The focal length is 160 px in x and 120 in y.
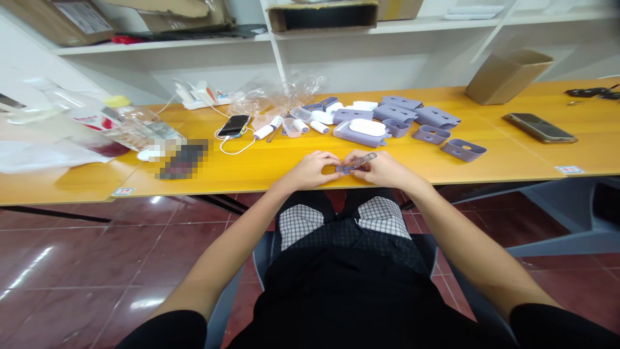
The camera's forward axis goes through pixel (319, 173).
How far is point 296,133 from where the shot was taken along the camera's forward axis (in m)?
0.46

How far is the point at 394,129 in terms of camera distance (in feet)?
1.44

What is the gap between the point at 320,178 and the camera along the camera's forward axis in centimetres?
31.7

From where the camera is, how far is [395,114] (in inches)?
18.42

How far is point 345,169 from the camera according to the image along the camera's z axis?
14.61 inches

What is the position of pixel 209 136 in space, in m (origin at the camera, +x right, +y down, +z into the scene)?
(-0.362, -0.160, 0.512)

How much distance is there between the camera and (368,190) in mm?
619

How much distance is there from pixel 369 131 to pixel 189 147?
19.18 inches

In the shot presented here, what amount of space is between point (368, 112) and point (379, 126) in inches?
4.83

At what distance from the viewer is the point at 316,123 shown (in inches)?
18.46

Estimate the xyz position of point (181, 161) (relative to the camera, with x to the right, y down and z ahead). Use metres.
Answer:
(-0.365, -0.039, 0.414)

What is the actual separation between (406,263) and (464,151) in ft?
1.18

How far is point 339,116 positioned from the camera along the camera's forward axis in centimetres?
46.9

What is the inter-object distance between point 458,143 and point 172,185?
2.379 feet

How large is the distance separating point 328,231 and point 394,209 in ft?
0.73

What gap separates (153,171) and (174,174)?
38mm

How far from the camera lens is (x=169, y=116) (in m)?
0.60

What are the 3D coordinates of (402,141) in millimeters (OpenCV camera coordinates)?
(232, -114, 428)
